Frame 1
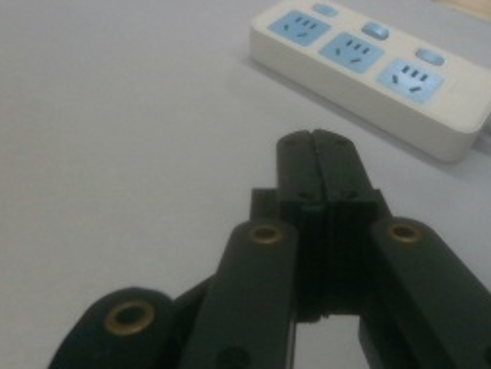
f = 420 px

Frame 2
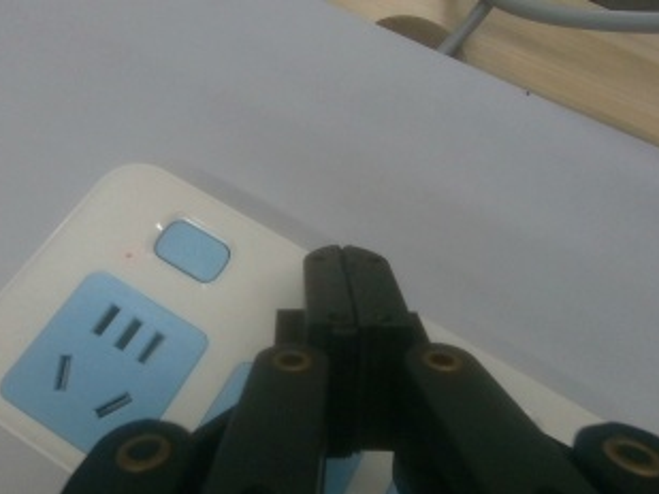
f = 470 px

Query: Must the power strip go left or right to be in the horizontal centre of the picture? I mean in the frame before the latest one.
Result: Left.
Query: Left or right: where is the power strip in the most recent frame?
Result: Left.
